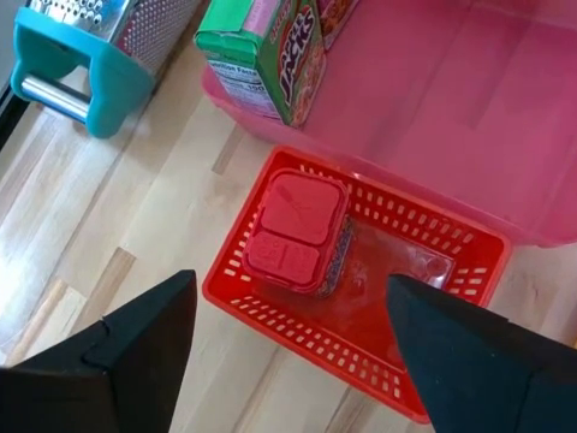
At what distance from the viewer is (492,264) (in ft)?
0.730

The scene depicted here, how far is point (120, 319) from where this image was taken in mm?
73

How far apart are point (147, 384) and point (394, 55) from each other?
1.046 ft

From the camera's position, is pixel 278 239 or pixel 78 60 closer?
pixel 278 239

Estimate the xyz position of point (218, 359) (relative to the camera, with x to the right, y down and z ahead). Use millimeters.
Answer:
(-54, 109, 292)

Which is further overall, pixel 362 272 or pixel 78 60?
pixel 78 60

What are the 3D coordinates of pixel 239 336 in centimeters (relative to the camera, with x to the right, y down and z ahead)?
(-3.7, 9.1, 29.3)

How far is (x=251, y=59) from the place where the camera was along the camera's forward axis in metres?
0.210

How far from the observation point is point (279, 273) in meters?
0.213

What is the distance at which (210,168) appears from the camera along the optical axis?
33.0 centimetres

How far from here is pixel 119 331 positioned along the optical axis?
6.8 centimetres

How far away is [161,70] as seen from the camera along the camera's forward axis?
0.356 metres

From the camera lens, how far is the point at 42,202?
0.355 m

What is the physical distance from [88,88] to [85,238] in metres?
0.154

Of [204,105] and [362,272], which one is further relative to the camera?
[204,105]

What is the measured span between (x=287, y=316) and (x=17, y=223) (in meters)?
0.282

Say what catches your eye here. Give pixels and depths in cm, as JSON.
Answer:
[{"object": "red-lidded jar", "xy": [292, 231], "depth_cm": 21.6}, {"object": "red basket", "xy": [434, 260], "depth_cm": 27.8}]

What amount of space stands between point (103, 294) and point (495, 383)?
1.055ft
